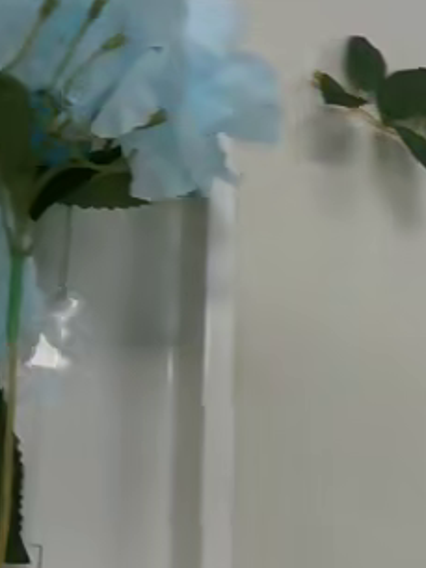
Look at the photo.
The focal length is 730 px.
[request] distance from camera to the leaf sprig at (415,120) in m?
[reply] 0.441 meters.
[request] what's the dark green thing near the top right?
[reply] a sprig of leaves
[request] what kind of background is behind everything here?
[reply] plain, pale greyish-white surface
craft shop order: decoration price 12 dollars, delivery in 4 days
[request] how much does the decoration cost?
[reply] 12 dollars
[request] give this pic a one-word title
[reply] blossoms
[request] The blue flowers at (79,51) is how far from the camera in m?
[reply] Looks like 0.255 meters.
